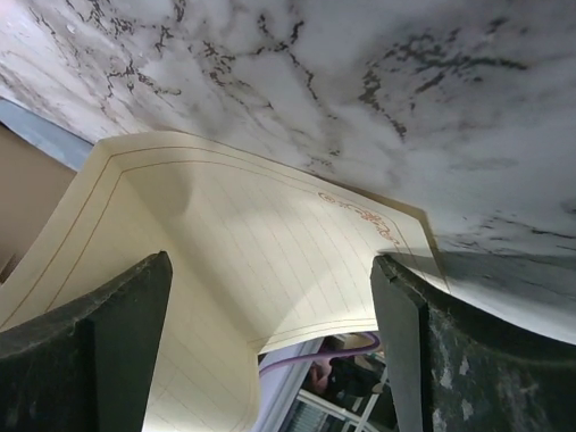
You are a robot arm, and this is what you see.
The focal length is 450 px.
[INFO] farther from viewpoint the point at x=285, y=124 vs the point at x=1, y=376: The point at x=285, y=124.
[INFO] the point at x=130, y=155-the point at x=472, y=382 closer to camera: The point at x=472, y=382.
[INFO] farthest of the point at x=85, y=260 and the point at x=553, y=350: The point at x=85, y=260.
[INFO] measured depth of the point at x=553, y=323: 12.2 centimetres.
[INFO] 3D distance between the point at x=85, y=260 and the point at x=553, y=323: 13.0 centimetres.
